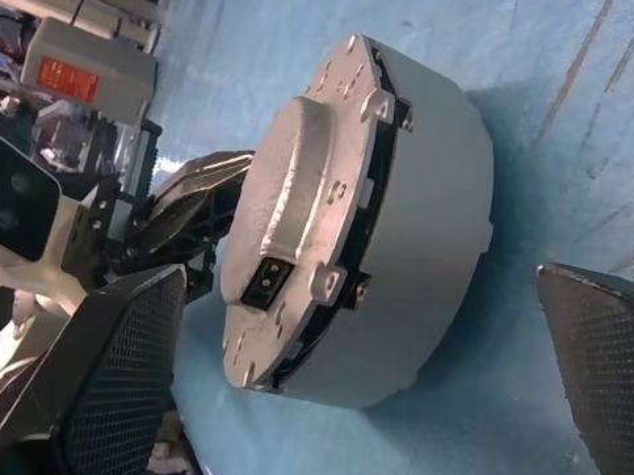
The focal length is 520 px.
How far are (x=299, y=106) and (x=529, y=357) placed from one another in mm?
72

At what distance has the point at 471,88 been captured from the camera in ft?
0.475

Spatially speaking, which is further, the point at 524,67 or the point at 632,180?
the point at 524,67

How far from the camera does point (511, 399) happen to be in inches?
4.35

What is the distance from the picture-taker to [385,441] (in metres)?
0.140

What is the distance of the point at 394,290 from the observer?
0.100 metres

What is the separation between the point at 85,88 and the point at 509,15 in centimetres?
69.2

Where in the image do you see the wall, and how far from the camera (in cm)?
(424, 248), 9.9 cm

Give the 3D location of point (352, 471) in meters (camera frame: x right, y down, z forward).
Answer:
(0.010, 0.067, 0.149)

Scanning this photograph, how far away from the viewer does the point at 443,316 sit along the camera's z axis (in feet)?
0.342

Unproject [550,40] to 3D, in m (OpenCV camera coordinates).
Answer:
(0.056, -0.048, 0.124)

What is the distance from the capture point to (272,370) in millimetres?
112

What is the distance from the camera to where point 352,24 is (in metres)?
0.218

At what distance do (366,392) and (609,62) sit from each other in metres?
0.089

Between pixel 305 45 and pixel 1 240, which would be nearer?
pixel 1 240

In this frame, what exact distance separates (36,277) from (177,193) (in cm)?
6.7

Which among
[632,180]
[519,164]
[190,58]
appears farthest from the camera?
[190,58]

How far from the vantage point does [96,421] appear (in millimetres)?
64
